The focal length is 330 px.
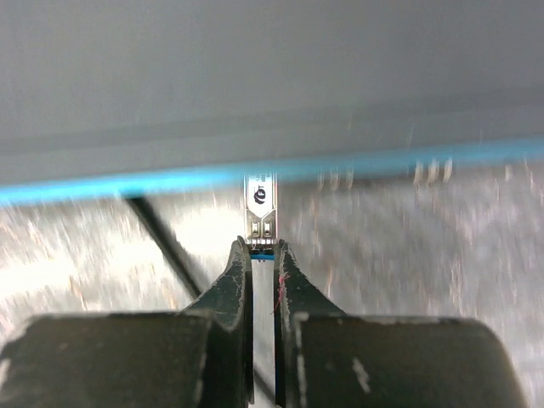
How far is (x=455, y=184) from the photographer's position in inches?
6.44

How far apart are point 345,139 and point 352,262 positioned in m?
0.078

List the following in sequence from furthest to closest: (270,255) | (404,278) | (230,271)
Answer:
(404,278) → (270,255) → (230,271)

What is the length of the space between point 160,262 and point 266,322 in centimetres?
11.2

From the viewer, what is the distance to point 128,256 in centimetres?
18.0

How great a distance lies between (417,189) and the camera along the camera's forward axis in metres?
0.165

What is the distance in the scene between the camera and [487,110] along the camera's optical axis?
0.114 metres

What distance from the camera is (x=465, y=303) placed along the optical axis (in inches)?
6.79

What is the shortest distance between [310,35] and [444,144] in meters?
0.061

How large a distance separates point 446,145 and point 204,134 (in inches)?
3.41

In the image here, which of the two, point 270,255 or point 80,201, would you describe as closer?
point 270,255

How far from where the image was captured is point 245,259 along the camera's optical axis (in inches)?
4.70

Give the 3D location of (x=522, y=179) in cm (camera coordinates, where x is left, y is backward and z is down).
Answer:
(-12.4, -16.2, -1.2)

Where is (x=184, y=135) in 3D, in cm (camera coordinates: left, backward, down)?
(3.1, -12.1, -2.5)

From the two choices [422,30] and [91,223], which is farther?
[91,223]

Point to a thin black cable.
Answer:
(161, 238)

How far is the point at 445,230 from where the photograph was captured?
0.168 m

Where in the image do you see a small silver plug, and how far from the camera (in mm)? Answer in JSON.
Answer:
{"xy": [260, 204], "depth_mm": 127}

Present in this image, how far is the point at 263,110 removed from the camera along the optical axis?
118 mm
